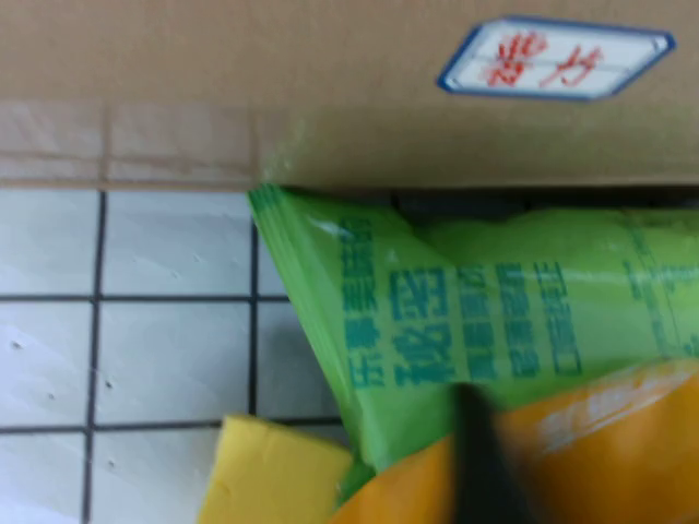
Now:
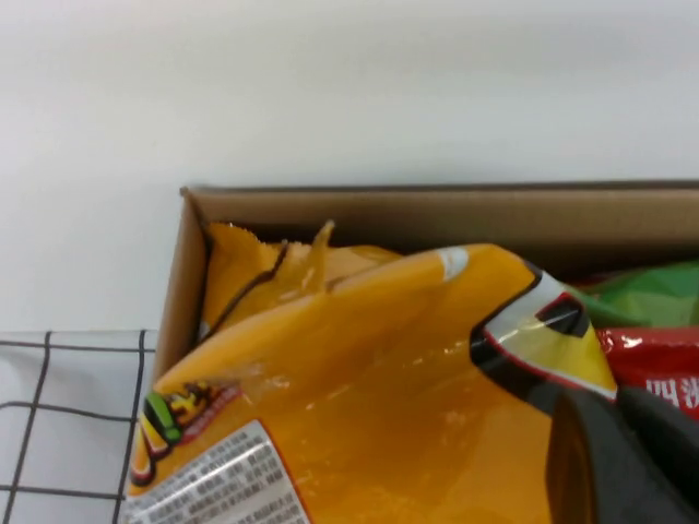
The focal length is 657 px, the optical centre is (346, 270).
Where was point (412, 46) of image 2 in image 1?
out of view
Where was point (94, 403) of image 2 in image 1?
out of view
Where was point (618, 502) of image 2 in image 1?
on the gripper
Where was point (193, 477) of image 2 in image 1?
out of view
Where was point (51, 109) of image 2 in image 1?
out of view
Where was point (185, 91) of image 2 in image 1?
out of view
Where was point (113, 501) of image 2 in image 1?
out of view
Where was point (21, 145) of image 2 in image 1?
out of view
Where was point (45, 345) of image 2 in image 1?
out of view
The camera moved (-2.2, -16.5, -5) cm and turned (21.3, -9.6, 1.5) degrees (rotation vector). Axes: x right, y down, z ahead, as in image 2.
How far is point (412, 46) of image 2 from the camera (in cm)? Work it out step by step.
Same point in image 1: out of view, so can't triangulate
Depth ≈ 22.5 cm
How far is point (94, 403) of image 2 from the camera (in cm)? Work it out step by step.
Same point in image 1: out of view, so can't triangulate
Depth ≈ 35.7 cm
